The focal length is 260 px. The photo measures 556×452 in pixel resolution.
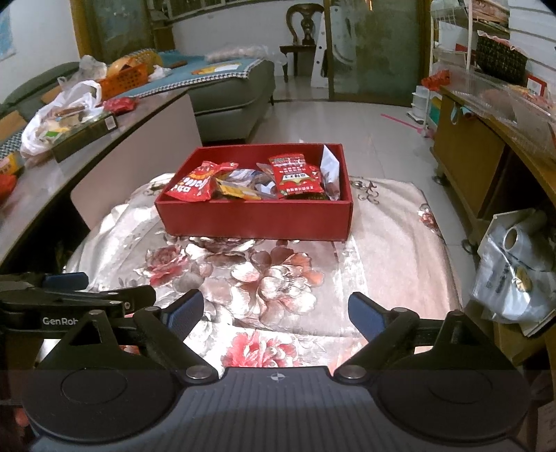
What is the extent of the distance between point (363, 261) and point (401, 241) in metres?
0.074

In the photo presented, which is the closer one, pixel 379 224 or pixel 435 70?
pixel 379 224

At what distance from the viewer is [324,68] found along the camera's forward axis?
1.931m

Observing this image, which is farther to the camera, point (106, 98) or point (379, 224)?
point (106, 98)

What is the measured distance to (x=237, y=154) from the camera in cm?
48.2

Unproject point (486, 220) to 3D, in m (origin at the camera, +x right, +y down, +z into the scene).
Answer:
(0.580, -0.044, 0.547)

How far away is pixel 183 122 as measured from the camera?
0.768m

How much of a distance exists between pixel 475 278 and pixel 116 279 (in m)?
0.686

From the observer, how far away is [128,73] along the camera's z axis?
3.013ft

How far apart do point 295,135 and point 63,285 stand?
1.289 m

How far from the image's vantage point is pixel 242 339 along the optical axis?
0.275m

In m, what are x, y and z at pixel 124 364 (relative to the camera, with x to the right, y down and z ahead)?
(-0.039, 0.033, 0.052)

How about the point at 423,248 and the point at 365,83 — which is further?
the point at 365,83

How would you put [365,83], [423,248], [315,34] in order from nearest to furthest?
[423,248] → [365,83] → [315,34]

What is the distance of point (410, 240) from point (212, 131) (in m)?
0.905

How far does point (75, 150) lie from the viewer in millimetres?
469

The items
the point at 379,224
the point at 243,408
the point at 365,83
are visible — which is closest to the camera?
the point at 243,408

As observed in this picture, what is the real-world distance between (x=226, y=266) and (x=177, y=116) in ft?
2.028

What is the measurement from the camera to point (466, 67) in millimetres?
631

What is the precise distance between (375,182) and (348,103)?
1527 mm

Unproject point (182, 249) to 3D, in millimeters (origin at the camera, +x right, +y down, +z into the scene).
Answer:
(-147, 20, 380)

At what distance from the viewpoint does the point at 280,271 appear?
1.111 ft

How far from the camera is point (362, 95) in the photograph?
5.458 ft
